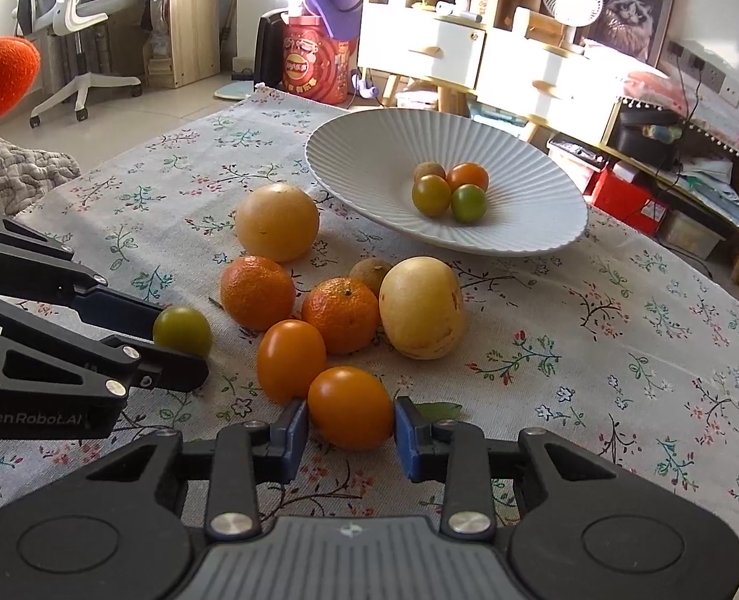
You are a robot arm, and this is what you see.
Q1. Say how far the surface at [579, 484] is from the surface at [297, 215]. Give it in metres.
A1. 0.20 metres

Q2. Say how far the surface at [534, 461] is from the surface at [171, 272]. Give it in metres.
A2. 0.21 metres

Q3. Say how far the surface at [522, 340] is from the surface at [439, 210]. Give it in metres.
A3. 0.11 metres

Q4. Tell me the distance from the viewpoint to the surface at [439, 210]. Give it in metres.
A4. 0.27 metres

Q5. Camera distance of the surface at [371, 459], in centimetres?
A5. 16 centimetres

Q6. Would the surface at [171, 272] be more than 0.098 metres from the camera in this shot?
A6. yes

